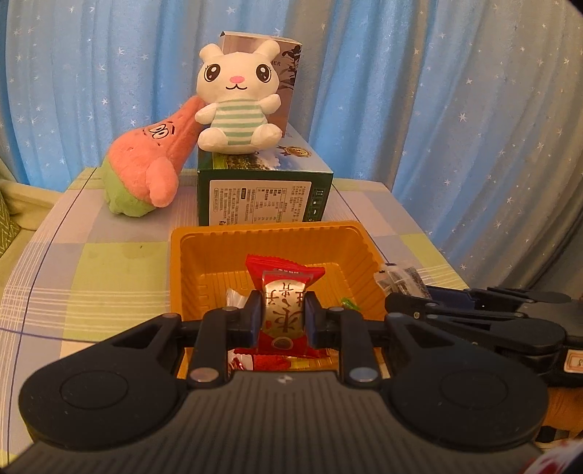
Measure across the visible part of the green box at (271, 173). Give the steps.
Physical size ≈ 19.9 cm
Edges: (197, 177), (332, 171)
Size in the image = √((332 - 197)² + (177 - 171)²) = 135 px
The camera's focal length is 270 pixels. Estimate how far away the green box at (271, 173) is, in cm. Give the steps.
Depth = focal length × physical size / size in the image = 270 × 19.9 / 135 = 39.8 cm
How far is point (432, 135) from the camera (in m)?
0.690
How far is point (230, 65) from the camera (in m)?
0.325
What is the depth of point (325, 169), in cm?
41.3
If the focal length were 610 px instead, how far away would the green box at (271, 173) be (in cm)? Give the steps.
Depth = focal length × physical size / size in the image = 610 × 19.9 / 135 = 89.9 cm
